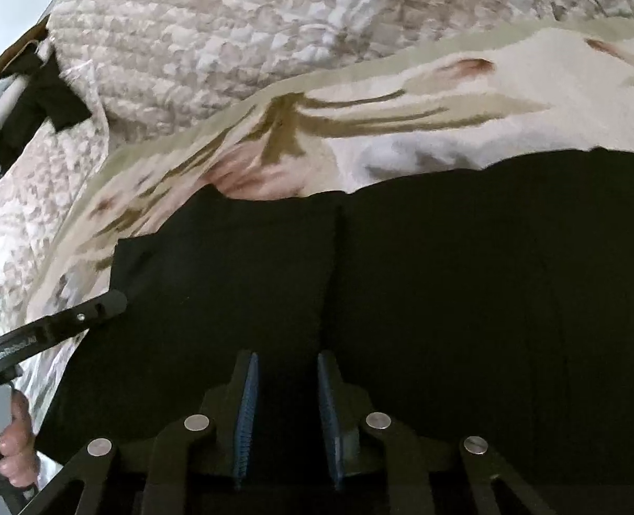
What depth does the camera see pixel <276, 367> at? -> 12.6 centimetres.
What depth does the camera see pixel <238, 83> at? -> 43.4 centimetres.
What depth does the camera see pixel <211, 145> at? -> 37.5 centimetres.
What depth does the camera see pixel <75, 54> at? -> 41.2 centimetres.
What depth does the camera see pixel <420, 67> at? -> 28.6 centimetres.
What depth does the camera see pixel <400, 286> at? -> 12.9 centimetres.
